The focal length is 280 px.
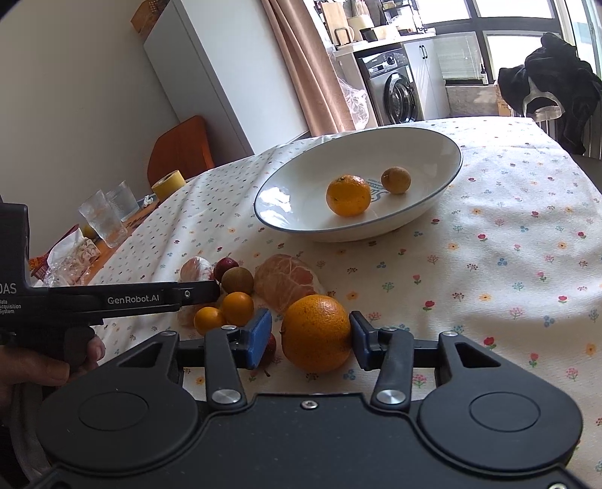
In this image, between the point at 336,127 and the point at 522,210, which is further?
the point at 336,127

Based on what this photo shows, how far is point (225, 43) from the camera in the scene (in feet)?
2.803

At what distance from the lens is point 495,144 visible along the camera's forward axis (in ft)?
0.893

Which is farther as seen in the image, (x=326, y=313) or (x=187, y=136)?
(x=187, y=136)

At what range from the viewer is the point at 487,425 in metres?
0.040

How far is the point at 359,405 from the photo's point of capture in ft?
0.179

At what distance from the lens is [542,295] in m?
0.125

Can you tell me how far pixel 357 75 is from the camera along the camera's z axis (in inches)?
53.85

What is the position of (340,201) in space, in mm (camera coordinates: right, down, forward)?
(27, -42, 243)

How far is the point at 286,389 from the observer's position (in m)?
0.150

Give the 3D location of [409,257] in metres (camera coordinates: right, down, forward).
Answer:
(0.073, 0.006, 0.196)

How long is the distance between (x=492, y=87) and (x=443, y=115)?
0.594m

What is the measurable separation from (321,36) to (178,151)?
2.831ft

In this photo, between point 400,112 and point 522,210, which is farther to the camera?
point 400,112

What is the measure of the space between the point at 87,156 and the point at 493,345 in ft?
5.129

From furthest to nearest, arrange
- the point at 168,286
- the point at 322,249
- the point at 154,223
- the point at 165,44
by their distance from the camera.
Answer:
the point at 165,44 > the point at 154,223 > the point at 322,249 > the point at 168,286

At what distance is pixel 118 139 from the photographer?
43.31 inches

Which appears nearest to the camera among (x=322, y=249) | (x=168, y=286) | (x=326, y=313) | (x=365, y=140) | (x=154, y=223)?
(x=326, y=313)

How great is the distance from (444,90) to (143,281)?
2.752 meters

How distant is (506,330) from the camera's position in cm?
12.3

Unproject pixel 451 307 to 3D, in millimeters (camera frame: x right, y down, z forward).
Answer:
(86, 36, 152)

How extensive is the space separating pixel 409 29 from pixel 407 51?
534 mm

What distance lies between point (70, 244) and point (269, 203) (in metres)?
0.589
